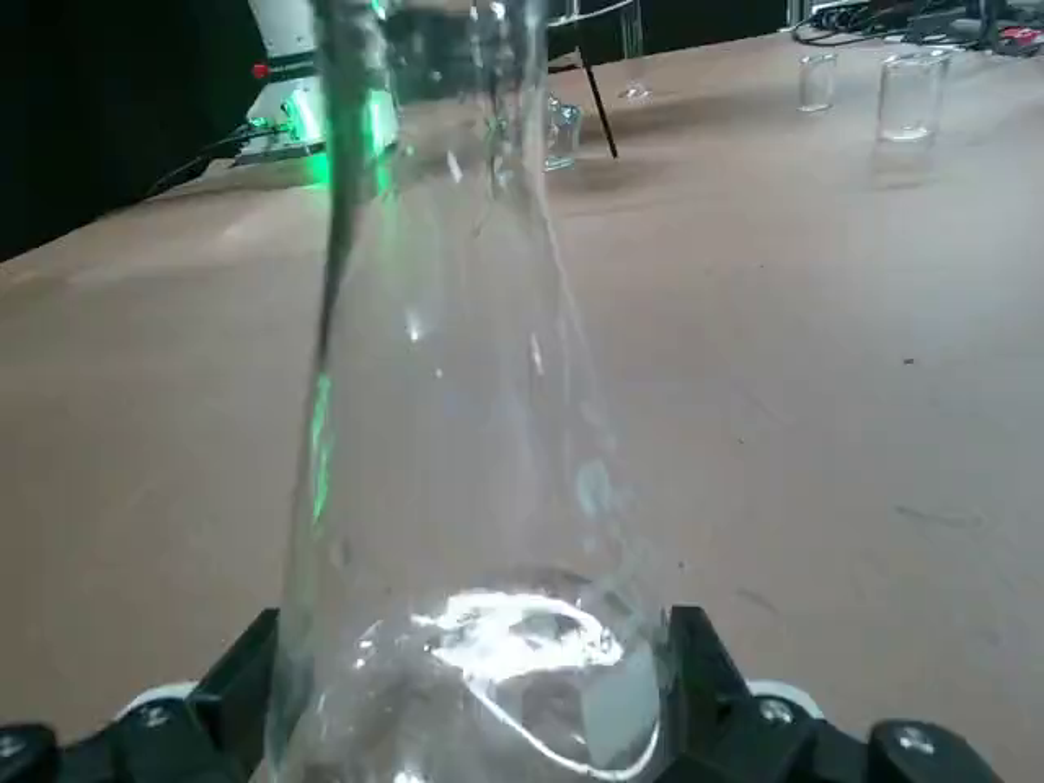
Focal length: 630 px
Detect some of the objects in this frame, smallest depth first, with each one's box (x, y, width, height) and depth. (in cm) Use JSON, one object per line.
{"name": "clear glass cylinder", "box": [878, 49, 73, 93], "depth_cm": 49.4}
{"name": "clear glass cylinder", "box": [799, 54, 38, 59], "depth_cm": 67.9}
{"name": "black cable bundle", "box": [142, 124, 139, 75], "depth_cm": 109.5}

